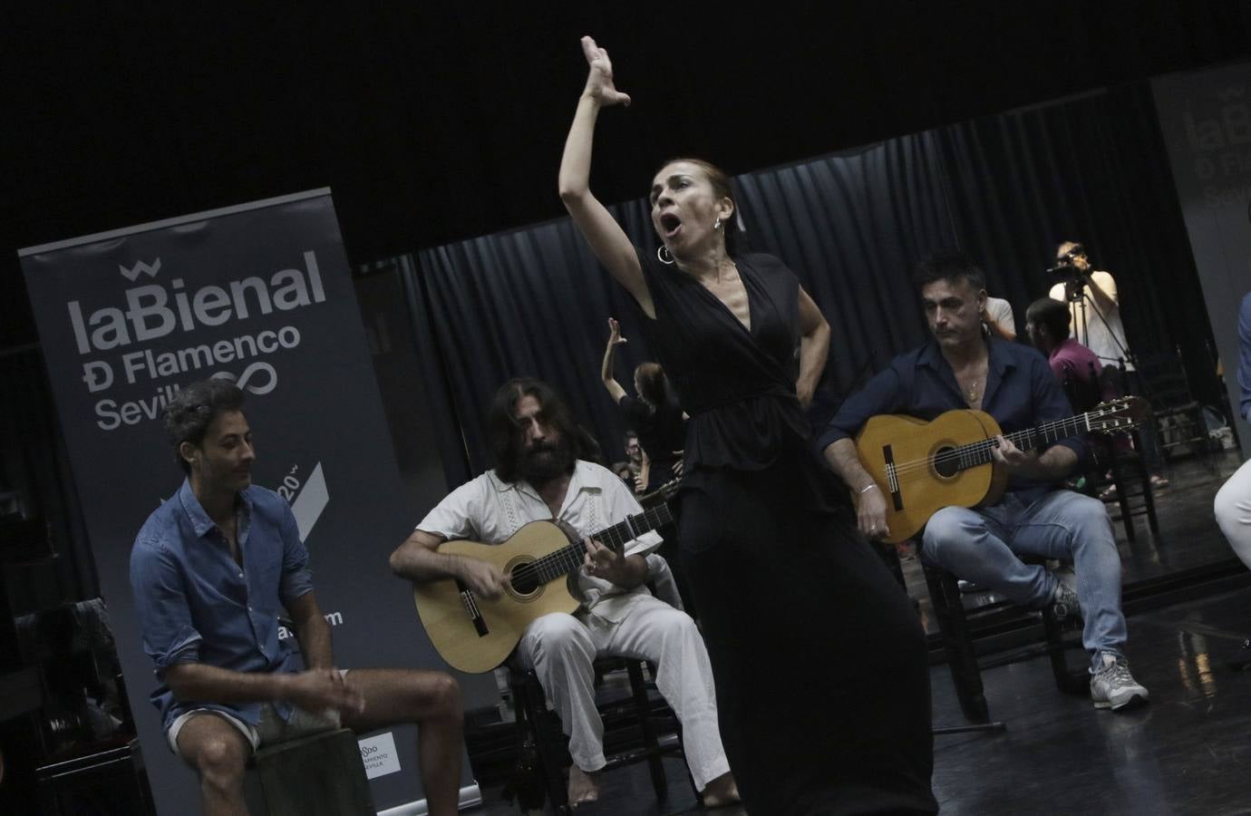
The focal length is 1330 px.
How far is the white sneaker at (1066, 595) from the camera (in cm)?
421.5
